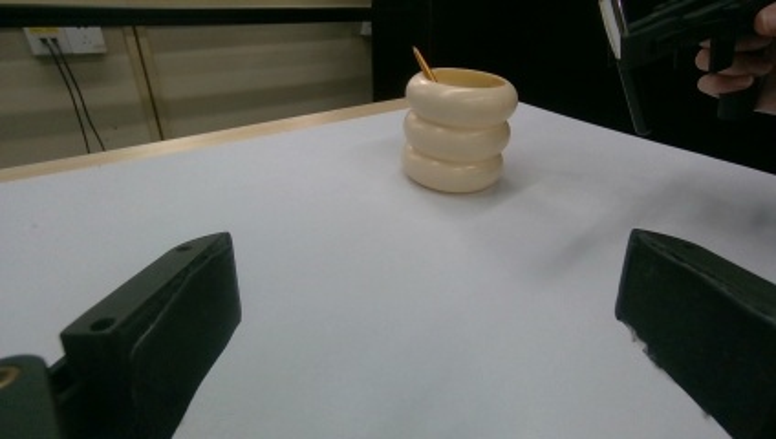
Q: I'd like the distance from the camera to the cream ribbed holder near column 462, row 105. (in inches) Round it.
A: 13
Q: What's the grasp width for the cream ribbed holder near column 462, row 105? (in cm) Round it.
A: 9
